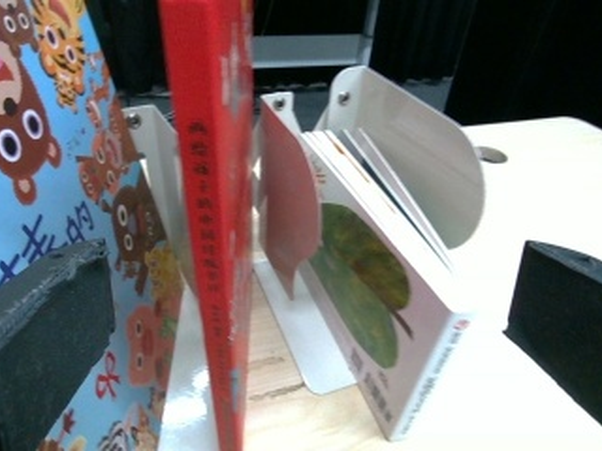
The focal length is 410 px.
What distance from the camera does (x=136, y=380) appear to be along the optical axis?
220 mm

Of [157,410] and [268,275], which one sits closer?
[157,410]

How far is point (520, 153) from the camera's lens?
23.48 inches

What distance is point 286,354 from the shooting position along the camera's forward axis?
0.302 metres

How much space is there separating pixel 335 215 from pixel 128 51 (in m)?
2.048

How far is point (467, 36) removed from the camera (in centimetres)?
157.6

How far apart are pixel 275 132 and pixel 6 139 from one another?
0.158 m

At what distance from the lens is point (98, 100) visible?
20.7 centimetres

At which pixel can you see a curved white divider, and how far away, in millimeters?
(431, 160), 249 millimeters

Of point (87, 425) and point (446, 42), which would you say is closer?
point (87, 425)

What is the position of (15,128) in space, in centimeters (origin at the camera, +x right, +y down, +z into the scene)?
(-10.1, -3.4, 13.8)

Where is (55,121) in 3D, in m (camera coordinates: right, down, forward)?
(-0.103, -0.044, 0.163)

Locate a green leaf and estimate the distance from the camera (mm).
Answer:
(364, 282), 251 mm

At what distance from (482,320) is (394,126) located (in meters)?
0.183

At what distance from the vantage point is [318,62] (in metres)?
2.098

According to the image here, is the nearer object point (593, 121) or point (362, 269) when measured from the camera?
point (362, 269)

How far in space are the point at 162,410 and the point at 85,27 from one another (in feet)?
0.743

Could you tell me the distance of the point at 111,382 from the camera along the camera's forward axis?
19.0 cm

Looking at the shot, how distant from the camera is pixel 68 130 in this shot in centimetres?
17.4
